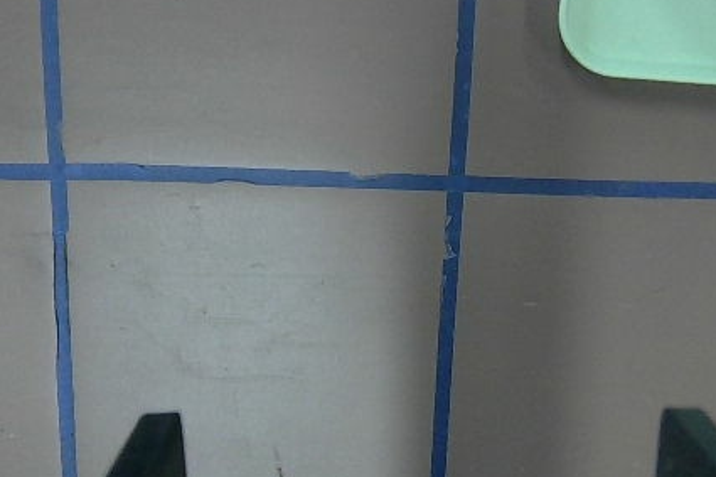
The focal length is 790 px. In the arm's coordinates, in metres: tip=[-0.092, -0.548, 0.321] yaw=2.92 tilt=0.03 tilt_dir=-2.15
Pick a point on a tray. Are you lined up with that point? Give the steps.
Tray: pixel (669, 0)
Spot straight below the gripper: (387, 214)
Offset right in the image ≈ 0.164 m
Offset up in the image ≈ 0.120 m
Image right, in the arm's axes = (cos(yaw), sin(yaw)) = (cos(2.92), sin(2.92)) = (-0.976, 0.220)
Image up, in the arm's axes = (-sin(yaw), cos(yaw)) = (-0.220, -0.976)
Move = offset right · image right + offset up · image up = 0.164 · (-0.976, 0.220) + 0.120 · (-0.220, -0.976) = (-0.186, -0.081) m
New position = tip + move = (-0.092, -0.548) + (-0.186, -0.081) = (-0.278, -0.629) m
Distance to move = √((-0.186)² + (-0.081)²) = 0.203 m
Lined up (within 0.02 m)? 0.203 ≥ 0.02, so no
